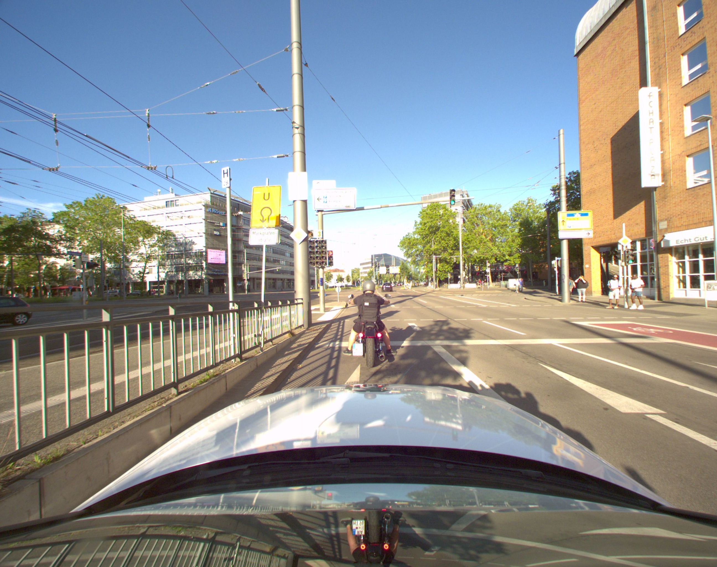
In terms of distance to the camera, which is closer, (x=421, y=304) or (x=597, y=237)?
(x=421, y=304)

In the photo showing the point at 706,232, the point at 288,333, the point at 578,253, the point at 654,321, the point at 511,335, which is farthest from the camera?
the point at 578,253

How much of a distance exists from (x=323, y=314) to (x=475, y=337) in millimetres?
7190

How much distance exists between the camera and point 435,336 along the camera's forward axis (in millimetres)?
7606

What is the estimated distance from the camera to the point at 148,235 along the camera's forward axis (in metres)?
50.4

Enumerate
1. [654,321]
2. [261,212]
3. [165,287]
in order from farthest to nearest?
[165,287]
[654,321]
[261,212]

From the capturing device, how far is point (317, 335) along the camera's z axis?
24.7 ft

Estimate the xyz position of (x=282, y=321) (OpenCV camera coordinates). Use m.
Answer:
(-1.85, 0.89, 6.11)

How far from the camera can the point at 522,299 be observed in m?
22.0

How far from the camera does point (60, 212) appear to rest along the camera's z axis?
50.0 m

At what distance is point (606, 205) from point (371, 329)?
23.5m

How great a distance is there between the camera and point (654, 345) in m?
6.28

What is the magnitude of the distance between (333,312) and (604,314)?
12581 mm

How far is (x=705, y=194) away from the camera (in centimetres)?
1371

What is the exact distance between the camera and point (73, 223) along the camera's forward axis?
47.3 m

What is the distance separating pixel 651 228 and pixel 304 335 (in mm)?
21837

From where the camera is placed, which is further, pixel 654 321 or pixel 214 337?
pixel 654 321

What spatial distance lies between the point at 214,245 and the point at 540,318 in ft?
236

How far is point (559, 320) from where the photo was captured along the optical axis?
10.4m

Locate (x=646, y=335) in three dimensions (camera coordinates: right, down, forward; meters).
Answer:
(7.79, 1.45, 7.39)

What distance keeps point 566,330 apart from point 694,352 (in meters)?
2.81

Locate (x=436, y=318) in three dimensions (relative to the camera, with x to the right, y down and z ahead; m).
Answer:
(3.13, 1.53, 11.45)

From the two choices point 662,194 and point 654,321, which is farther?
point 662,194
